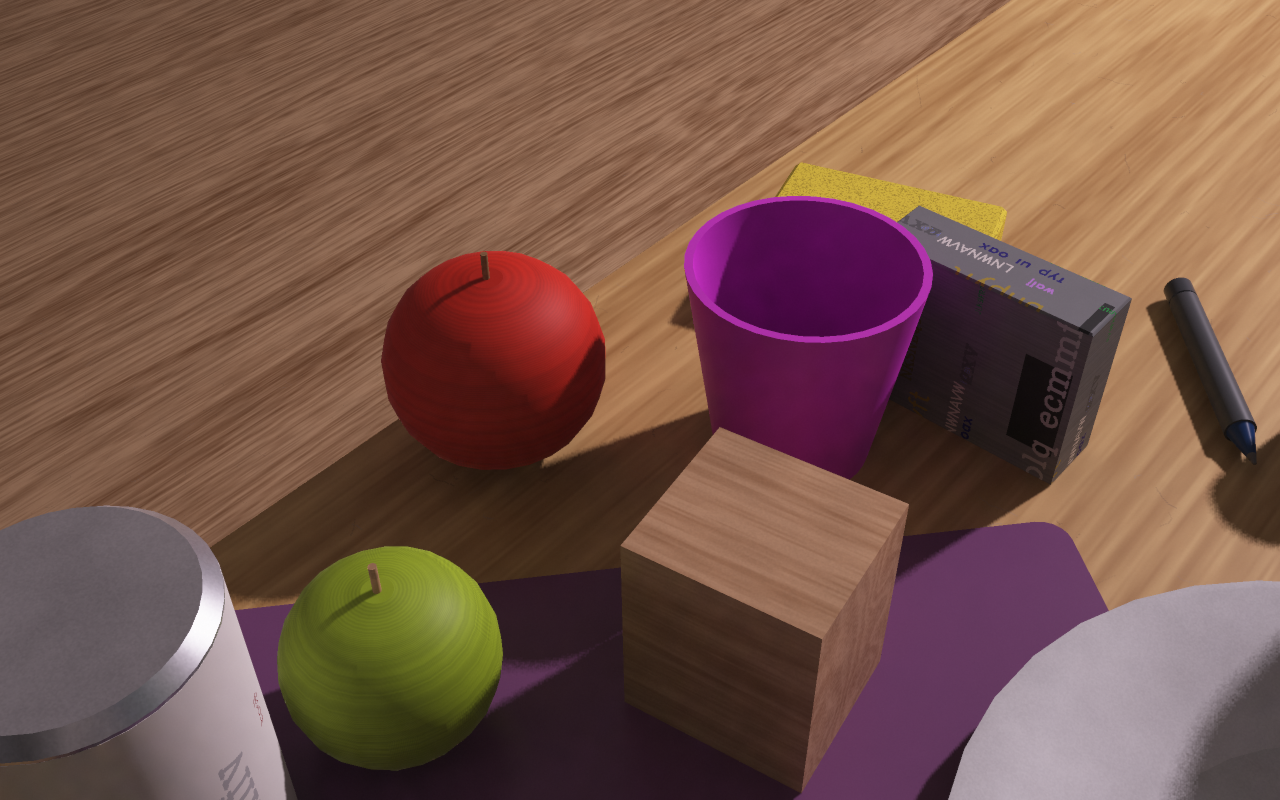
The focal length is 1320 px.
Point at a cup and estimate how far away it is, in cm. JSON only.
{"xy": [804, 293], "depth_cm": 49.8}
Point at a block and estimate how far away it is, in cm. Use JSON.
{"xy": [758, 603], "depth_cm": 34.9}
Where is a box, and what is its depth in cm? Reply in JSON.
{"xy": [1008, 347], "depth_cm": 46.4}
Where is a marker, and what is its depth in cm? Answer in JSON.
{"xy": [1212, 366], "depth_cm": 51.7}
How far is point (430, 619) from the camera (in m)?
0.366
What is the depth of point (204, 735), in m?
0.304
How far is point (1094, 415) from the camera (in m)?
0.486
